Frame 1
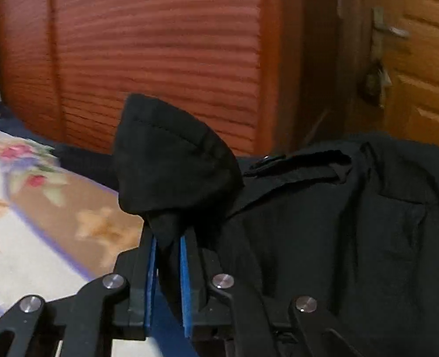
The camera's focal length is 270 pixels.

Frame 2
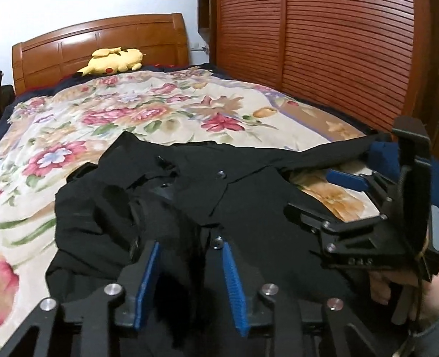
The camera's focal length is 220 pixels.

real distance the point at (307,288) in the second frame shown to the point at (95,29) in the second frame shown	193.3 cm
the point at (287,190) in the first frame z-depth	17.1 cm
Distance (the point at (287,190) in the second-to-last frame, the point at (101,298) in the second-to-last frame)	13.3 cm
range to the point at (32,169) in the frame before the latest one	48.1 cm
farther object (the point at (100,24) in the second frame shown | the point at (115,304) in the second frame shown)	the point at (100,24) in the second frame shown
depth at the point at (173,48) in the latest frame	160.4 cm
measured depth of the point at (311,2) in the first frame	35.0 cm
